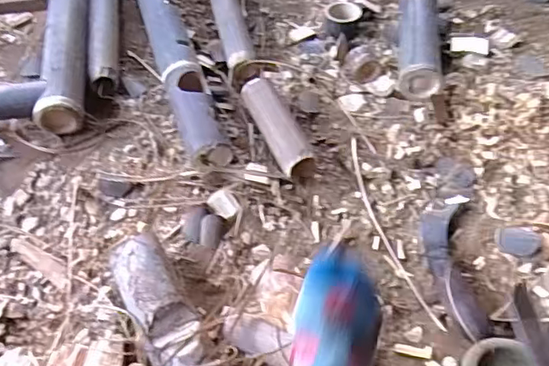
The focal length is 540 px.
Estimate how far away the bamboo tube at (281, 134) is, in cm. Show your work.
Edge pixels: (251, 80), (306, 177)
True size ≈ 18.5 cm
Size in the image = √((306 - 251)² + (177 - 80)²) = 112 px
Distance from the camera = focal length · true size / size in the image = 540 · 18.5 / 112 = 89.2 cm
